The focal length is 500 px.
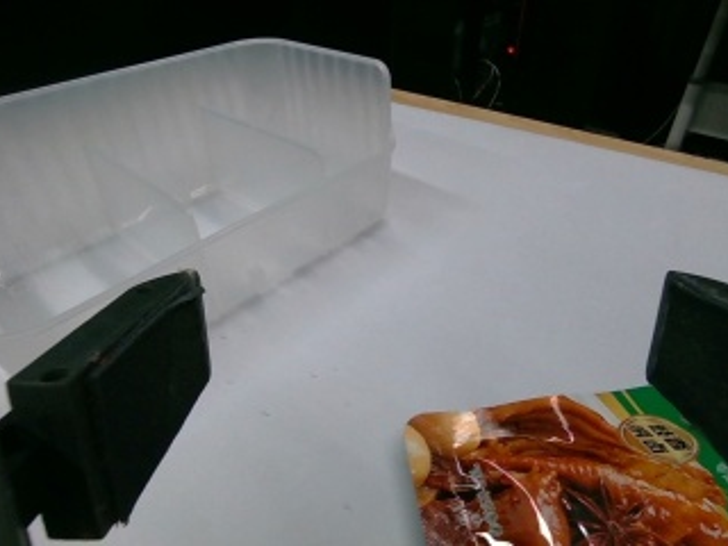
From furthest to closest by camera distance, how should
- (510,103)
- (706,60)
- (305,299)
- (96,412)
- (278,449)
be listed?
(510,103) → (706,60) → (305,299) → (278,449) → (96,412)

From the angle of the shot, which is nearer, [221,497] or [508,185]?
[221,497]

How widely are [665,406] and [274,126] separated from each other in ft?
0.97

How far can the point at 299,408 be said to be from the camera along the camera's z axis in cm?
21.0

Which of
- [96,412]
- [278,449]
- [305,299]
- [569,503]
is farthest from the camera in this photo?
[305,299]

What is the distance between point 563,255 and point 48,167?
12.34 inches

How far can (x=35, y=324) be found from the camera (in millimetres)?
264

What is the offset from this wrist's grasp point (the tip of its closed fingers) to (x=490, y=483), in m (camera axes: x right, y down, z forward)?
(0.030, 0.066, 0.057)

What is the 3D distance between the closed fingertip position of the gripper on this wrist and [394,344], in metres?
0.13

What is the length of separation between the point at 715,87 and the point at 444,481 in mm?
1611

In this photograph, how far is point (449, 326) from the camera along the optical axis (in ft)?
0.80

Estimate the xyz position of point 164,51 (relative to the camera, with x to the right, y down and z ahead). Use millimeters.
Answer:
(-521, -583, 1313)

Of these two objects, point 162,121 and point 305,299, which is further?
point 162,121

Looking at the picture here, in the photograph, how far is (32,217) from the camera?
0.30 meters

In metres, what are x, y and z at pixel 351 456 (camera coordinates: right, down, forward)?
(-0.005, 0.071, 0.191)

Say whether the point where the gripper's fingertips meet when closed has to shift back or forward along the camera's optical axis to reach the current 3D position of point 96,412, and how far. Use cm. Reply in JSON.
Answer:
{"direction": "back", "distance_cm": 4.9}

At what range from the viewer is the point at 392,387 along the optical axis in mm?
216

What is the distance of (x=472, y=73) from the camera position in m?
1.85

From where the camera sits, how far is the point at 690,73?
4.458ft

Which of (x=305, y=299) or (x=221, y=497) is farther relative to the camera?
(x=305, y=299)

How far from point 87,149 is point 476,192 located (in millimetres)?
256

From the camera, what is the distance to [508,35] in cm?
187.2

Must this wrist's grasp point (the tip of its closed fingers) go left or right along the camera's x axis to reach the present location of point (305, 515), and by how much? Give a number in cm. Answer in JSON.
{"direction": "left", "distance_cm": 3.4}

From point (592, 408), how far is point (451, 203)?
178 mm

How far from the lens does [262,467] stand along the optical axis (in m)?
0.19

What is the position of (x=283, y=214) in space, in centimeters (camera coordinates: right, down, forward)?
(-4.1, -3.0, 25.5)

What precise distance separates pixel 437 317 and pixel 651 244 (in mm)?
146
